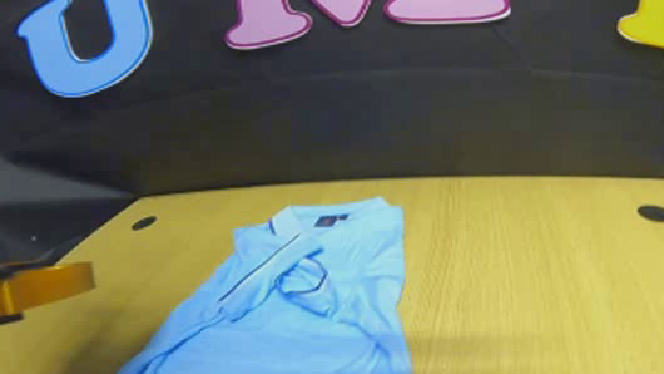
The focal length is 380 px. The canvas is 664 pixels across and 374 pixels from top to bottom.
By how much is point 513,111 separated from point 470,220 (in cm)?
20.8

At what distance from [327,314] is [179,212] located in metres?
0.501

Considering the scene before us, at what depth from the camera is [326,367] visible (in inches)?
11.89

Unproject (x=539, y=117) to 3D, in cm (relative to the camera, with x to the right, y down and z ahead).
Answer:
(30.6, -13.9, 51.5)

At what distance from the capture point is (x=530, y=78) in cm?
47.5

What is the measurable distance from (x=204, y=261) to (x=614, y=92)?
676 millimetres

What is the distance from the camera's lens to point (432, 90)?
0.539 m

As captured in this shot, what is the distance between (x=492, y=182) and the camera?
598 millimetres

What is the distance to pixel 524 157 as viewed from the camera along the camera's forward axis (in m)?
0.575

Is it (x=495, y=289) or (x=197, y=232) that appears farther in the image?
(x=197, y=232)

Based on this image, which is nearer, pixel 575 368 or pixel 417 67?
pixel 575 368

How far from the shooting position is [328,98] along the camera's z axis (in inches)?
23.19

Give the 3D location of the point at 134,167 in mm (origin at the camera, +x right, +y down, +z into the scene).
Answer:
(-471, -83, 795)

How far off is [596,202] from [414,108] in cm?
32.8

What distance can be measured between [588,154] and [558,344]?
1.363 ft

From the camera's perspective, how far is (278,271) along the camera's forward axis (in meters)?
0.445

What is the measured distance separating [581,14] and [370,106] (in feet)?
1.189

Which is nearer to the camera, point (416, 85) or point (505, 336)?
point (505, 336)

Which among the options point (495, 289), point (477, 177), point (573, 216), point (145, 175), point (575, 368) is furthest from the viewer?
point (145, 175)

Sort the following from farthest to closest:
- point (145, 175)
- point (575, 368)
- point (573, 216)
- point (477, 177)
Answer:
point (145, 175)
point (477, 177)
point (573, 216)
point (575, 368)

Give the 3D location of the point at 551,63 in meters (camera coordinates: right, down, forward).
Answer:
(0.289, -0.222, 0.445)

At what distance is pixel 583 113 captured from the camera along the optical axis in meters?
0.482

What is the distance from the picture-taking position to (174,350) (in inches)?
13.96
